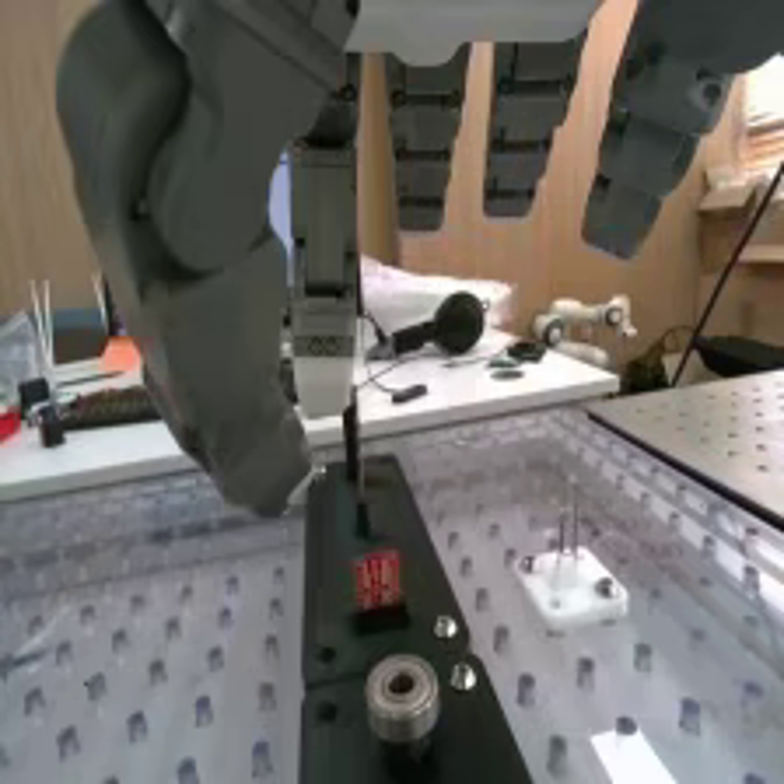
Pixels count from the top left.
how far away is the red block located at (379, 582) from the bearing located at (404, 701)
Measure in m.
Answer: roughly 0.062m
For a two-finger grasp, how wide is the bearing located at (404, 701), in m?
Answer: roughly 0.022m
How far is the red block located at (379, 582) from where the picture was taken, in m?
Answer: roughly 0.208m
